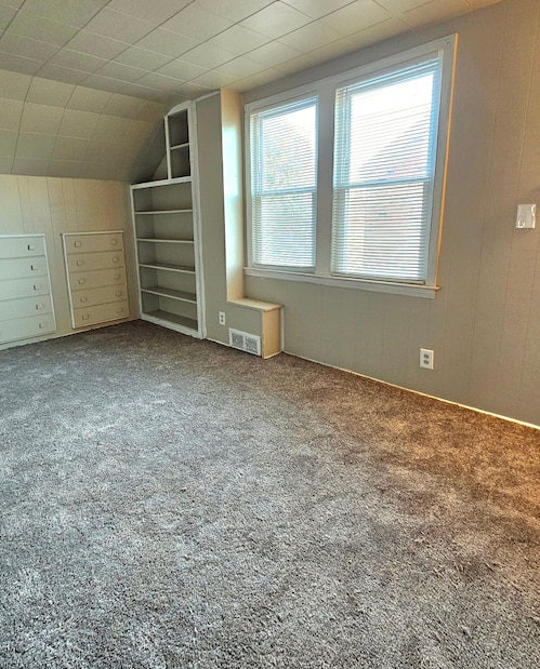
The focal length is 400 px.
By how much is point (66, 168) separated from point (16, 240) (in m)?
0.94

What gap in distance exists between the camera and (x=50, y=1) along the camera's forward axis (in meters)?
1.94

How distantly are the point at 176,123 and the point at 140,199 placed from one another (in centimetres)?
114

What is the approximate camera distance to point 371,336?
3.10 m

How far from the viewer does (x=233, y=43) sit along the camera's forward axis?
2.55m

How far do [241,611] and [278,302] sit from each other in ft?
8.89

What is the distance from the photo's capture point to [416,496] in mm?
1879

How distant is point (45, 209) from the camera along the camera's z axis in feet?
13.4

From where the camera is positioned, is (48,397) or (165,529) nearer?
(165,529)

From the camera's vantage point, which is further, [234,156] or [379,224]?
[234,156]

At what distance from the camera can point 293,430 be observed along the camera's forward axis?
7.99ft

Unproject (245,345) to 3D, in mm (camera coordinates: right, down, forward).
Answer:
(-249, 101, 3818)

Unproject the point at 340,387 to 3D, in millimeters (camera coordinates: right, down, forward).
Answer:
(520, 395, 3034)

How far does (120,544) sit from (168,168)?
12.1 ft

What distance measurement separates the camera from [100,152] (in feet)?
13.4

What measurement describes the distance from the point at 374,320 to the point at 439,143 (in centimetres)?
124

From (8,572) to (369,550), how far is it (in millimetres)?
1353

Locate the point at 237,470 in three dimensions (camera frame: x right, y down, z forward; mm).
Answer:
(-173, 700, 2051)

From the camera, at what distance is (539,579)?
1.46 meters

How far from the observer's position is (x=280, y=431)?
242cm

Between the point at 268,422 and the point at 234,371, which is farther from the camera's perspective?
the point at 234,371

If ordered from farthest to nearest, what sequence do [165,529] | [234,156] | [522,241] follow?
[234,156], [522,241], [165,529]

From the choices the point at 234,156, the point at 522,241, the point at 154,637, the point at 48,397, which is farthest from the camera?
the point at 234,156
